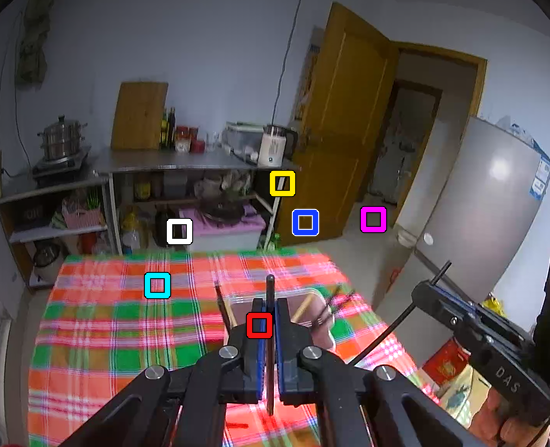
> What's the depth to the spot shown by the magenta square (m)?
Around 3.064 meters
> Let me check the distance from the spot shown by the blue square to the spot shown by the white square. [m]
Around 1.006 meters
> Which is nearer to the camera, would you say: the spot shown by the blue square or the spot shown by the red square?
The spot shown by the red square
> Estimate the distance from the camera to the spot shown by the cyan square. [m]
Around 0.470 meters
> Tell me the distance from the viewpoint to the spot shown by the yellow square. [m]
Around 1.563 meters
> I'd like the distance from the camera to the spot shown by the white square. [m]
Around 1.647 meters
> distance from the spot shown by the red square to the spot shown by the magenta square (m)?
Around 3.265 meters
